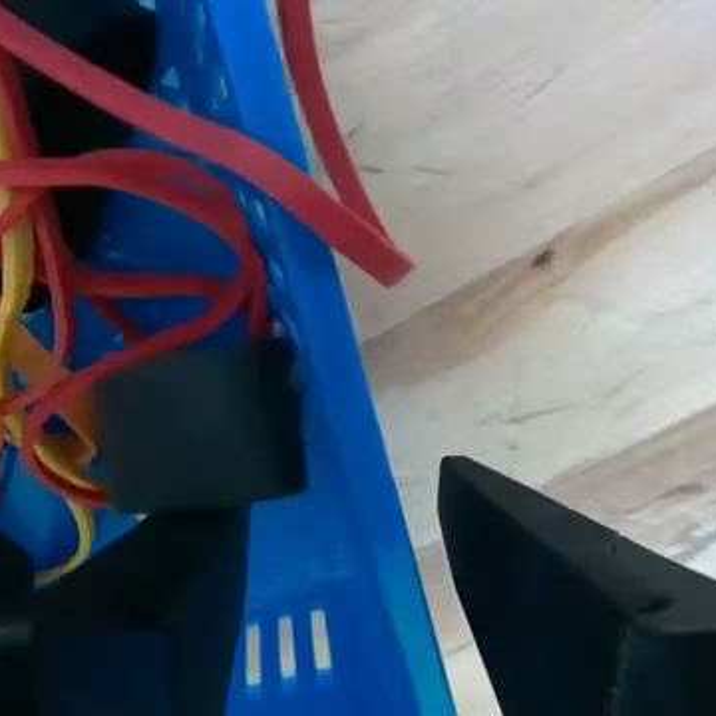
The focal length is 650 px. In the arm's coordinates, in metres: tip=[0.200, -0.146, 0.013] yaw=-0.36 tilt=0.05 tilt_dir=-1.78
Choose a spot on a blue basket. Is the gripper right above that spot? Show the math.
Blue basket: pixel (337, 649)
Where the gripper would land: (347, 476)
Error right in the picture ≈ -0.001 m
Error up in the picture ≈ -0.042 m
Picture right, in the arm's axes = (cos(yaw), sin(yaw)) = (cos(-0.36), sin(-0.36)) = (0.936, -0.352)
Picture up, in the arm's axes = (-sin(yaw), cos(yaw)) = (0.352, 0.936)
Move = error right · picture right + error up · picture up = -0.001 · (0.936, -0.352) + (-0.042) · (0.352, 0.936) = (-0.016, -0.039) m
Target = tip + move = (0.200, -0.146) + (-0.016, -0.039) = (0.184, -0.185) m
Distance to move = √((-0.016)² + (-0.039)²) = 0.042 m
Lined up (within 0.02 m)? 0.042 ≥ 0.02, so no
